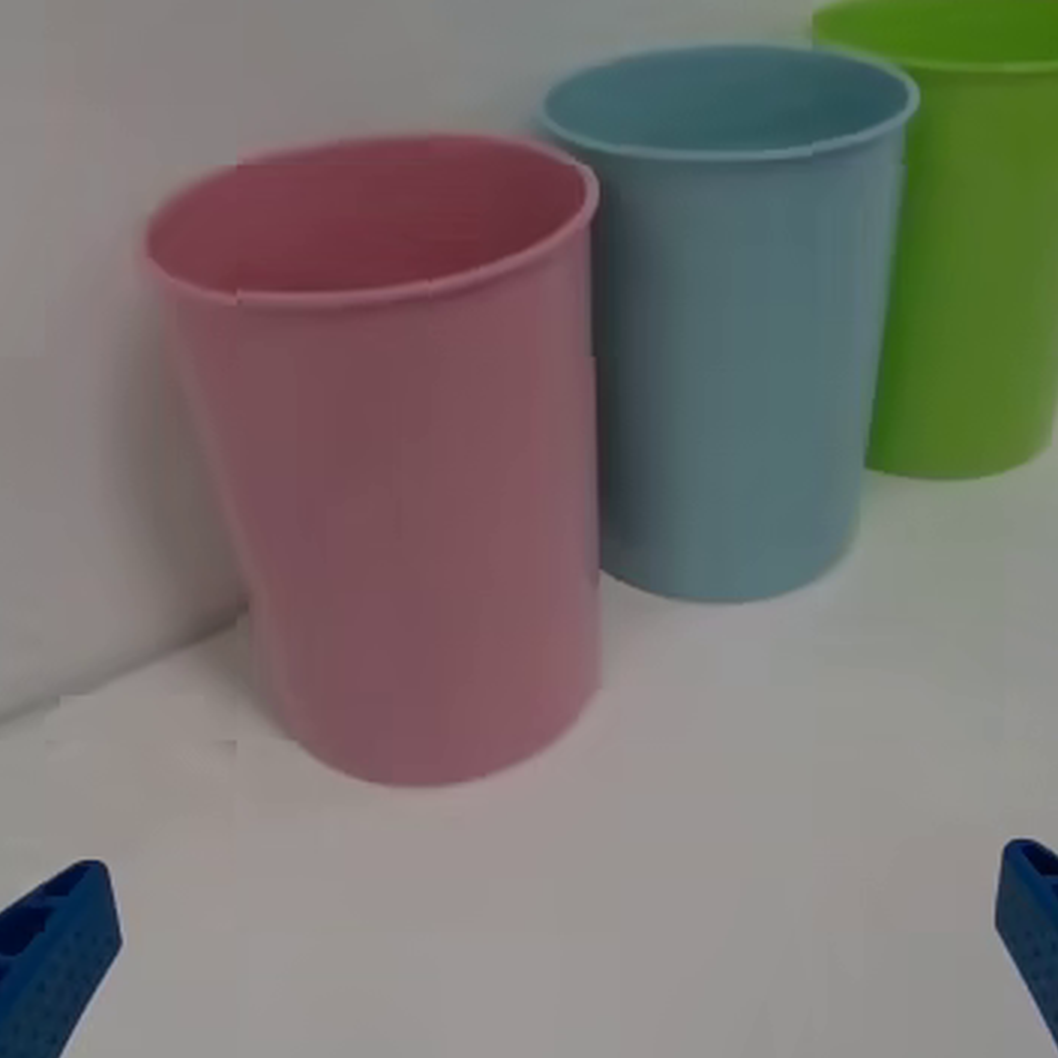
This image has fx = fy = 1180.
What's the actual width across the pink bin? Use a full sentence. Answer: From the image, the width of the pink bin is estimated at 145 millimetres.
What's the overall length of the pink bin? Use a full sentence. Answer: The real-world length of the pink bin comes to approximately 265 millimetres.
